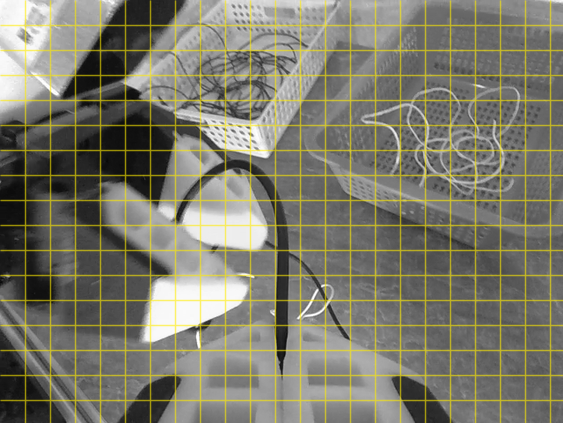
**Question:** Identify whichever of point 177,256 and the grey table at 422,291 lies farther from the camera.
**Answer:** grey table at 422,291

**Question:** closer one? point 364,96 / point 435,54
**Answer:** point 364,96

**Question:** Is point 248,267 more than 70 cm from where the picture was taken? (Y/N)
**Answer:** N

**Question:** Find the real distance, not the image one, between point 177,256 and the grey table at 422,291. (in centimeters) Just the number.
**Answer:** 32.8

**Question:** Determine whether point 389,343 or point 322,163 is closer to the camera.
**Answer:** point 389,343

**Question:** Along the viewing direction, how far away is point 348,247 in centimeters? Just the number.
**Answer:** 42.2

